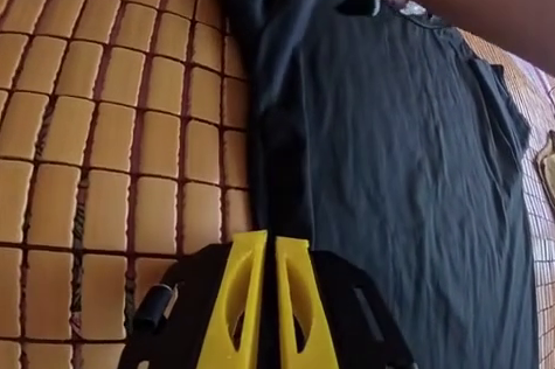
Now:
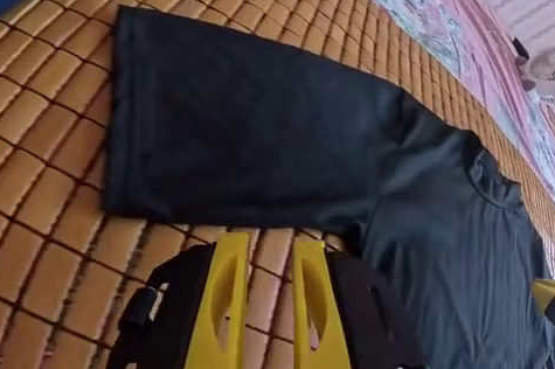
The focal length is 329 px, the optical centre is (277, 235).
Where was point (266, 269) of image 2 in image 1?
[115, 97]
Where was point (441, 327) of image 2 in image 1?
[380, 144]
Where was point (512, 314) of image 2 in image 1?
[469, 136]
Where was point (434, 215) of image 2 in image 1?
[339, 28]
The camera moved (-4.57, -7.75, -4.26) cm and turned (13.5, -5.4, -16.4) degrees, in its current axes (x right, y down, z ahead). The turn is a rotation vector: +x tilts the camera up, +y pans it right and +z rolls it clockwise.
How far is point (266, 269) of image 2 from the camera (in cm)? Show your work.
Same point in image 1: (115, 97)
Lens distortion: too large to triangulate
Depth ≈ 22.2 cm
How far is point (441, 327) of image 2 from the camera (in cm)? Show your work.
Same point in image 1: (380, 144)
Lens distortion: too large to triangulate
Depth ≈ 30.5 cm
